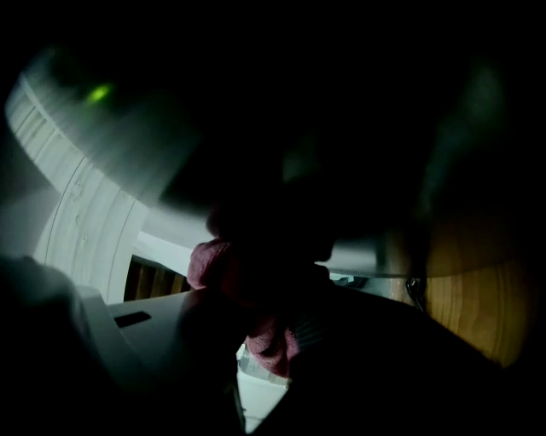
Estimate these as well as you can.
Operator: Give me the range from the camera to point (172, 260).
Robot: ~93.1 centimeters.
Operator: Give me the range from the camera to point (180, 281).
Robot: ~145.9 centimeters.
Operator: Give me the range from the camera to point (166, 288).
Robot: ~132.6 centimeters.
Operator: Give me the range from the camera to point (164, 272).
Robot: ~131.6 centimeters.
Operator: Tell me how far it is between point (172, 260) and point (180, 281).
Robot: ~84.8 centimeters.
